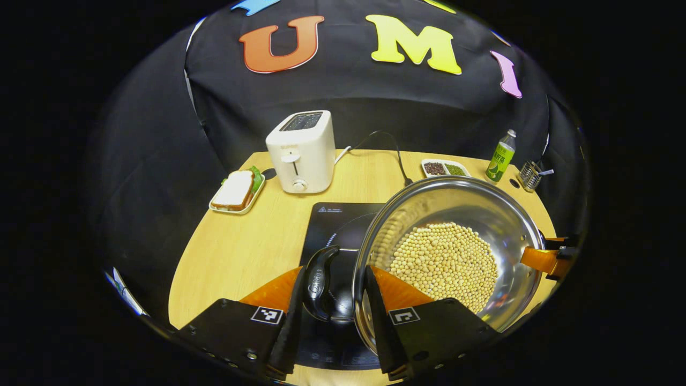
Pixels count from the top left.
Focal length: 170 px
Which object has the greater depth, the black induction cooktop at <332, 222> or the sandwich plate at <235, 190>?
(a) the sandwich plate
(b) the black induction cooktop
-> a
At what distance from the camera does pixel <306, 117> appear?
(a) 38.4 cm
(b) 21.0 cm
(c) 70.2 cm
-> a
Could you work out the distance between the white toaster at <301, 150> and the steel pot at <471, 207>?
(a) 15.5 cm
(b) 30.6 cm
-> b
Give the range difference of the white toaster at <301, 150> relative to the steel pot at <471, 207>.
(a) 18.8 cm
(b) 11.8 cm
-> b
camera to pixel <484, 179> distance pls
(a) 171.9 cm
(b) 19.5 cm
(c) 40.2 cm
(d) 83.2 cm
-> c
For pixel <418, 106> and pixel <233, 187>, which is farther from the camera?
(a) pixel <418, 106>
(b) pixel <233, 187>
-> a
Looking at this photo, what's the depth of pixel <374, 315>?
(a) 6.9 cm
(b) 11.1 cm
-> a
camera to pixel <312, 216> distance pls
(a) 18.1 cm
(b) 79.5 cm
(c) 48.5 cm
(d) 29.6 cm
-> d
